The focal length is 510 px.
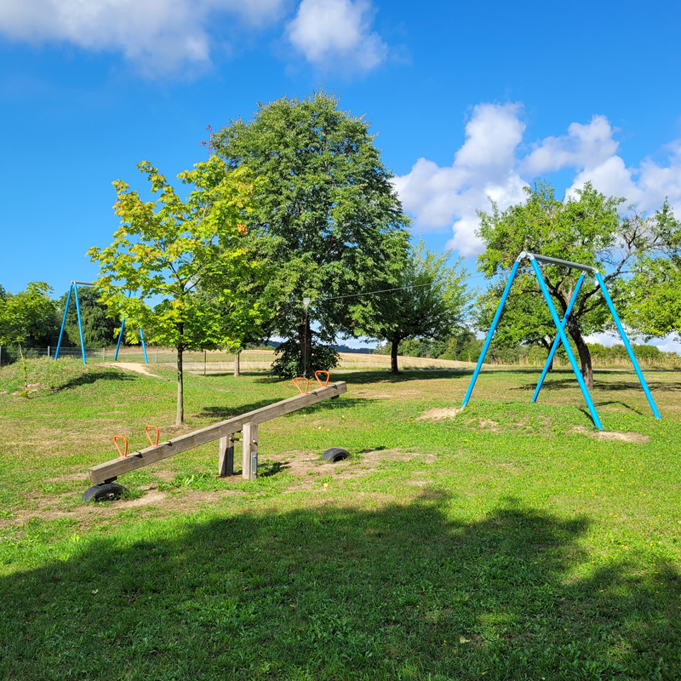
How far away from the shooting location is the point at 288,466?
383 inches

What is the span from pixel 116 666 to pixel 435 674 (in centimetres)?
216

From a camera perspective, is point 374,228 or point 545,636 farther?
point 374,228

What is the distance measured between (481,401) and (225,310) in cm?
1079

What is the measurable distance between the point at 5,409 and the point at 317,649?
18879 millimetres

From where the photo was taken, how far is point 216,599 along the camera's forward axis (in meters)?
4.32

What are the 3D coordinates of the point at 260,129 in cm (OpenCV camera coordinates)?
(-471, -1248, 2998)

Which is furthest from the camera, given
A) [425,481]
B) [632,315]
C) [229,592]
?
[632,315]

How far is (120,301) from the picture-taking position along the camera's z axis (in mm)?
14109

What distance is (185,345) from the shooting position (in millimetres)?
15422

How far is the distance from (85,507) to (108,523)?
92 cm

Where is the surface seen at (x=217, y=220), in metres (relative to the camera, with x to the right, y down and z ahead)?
(-3.59, -3.49, 14.79)

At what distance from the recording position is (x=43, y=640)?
3785 mm

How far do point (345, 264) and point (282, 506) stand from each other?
2193cm

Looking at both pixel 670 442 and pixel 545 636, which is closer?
pixel 545 636

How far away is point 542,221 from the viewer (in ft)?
73.6

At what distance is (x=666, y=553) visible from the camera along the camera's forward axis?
5.19m

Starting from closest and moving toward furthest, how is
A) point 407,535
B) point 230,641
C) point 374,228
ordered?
1. point 230,641
2. point 407,535
3. point 374,228

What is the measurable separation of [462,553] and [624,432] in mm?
8648

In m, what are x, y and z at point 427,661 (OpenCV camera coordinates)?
(0.60, 2.20, 3.46)

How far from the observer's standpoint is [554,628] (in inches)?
152

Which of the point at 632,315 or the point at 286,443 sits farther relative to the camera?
the point at 632,315

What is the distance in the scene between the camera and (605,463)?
934 centimetres
